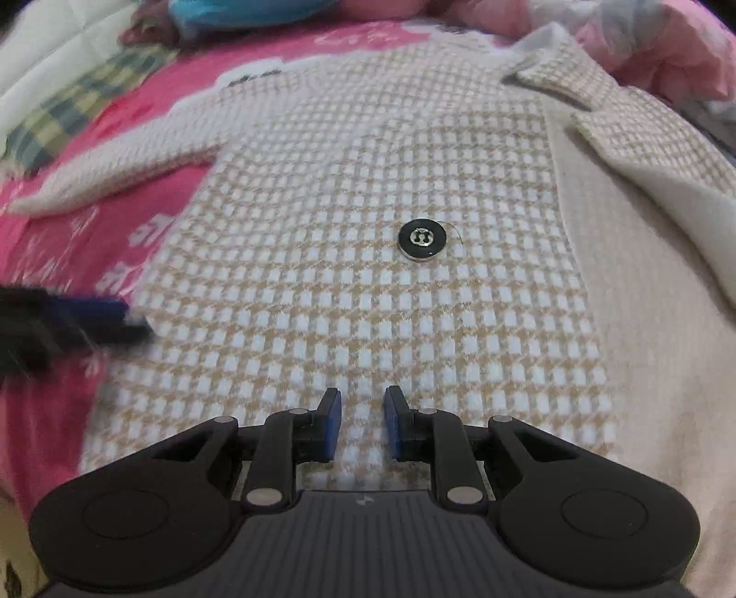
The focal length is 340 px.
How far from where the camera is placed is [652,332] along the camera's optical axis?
13.2 cm

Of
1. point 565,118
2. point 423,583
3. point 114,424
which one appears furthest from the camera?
point 565,118

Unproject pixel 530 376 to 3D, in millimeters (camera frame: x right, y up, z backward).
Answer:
(64, -22, -119)

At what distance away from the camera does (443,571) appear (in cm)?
3.9

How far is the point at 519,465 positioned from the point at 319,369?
0.09 m

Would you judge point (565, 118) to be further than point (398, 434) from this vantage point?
Yes

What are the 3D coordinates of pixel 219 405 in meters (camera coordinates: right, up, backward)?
(-0.056, -0.035, -0.127)

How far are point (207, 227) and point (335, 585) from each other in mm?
185

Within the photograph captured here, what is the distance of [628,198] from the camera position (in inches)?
6.69

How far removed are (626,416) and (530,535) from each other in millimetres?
119

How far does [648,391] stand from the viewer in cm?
12.0

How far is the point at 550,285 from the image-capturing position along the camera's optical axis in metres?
0.14

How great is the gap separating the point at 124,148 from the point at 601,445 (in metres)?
0.47

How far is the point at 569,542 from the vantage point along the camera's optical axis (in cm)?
3.9

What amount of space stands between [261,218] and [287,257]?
3.8 cm

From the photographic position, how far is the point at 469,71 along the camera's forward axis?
251 millimetres

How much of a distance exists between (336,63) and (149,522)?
1.305ft

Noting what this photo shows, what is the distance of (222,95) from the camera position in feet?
1.02

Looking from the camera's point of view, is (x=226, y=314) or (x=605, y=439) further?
(x=226, y=314)

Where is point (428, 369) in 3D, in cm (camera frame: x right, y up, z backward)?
(2.5, -1.9, -12.7)

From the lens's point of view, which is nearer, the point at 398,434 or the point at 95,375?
the point at 398,434

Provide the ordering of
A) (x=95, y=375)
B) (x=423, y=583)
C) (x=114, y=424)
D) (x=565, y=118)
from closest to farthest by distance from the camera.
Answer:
1. (x=423, y=583)
2. (x=114, y=424)
3. (x=95, y=375)
4. (x=565, y=118)

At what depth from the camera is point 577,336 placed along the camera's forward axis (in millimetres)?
125
